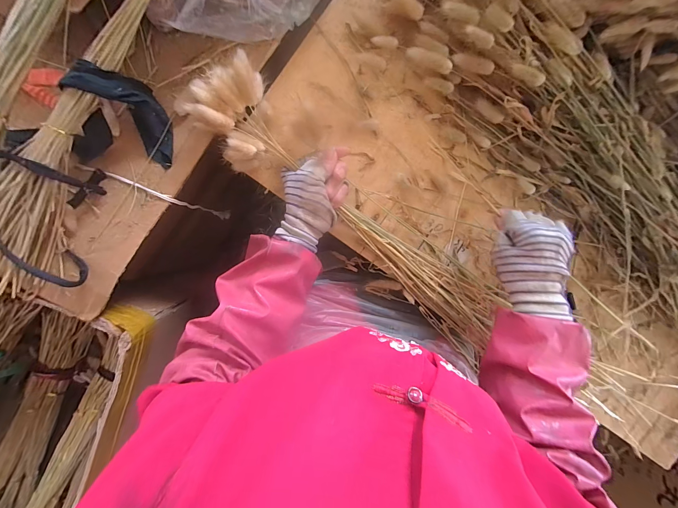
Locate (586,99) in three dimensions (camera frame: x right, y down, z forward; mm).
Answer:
(286, -178, 337)

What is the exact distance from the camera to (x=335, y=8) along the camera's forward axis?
1.279 ft

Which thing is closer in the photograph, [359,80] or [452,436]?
[452,436]

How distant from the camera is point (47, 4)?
0.229 m

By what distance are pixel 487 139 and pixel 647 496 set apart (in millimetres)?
1212

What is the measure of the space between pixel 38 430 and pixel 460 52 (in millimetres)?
920

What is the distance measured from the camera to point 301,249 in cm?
33.9

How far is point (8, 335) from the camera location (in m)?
0.432

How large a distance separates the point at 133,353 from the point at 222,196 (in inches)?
13.97

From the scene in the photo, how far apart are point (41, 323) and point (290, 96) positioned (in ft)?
1.904

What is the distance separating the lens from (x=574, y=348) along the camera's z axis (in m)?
0.305

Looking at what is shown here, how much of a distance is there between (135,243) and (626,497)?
1480 millimetres

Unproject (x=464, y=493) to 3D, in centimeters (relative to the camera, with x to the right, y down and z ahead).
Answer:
(7.7, 14.8, 18.0)

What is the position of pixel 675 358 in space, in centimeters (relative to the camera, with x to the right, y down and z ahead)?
(56.2, 17.4, 48.7)

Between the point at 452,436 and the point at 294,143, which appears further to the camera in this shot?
the point at 294,143

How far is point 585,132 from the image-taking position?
1.153ft

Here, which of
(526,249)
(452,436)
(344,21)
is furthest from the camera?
(344,21)

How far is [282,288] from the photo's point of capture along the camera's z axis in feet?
1.093

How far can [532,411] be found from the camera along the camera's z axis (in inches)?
11.63

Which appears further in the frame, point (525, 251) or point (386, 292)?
point (386, 292)

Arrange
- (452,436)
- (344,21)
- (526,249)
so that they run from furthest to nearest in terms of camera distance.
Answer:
(344,21) > (526,249) > (452,436)

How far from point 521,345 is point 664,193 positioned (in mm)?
277

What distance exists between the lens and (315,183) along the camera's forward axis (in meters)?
0.342
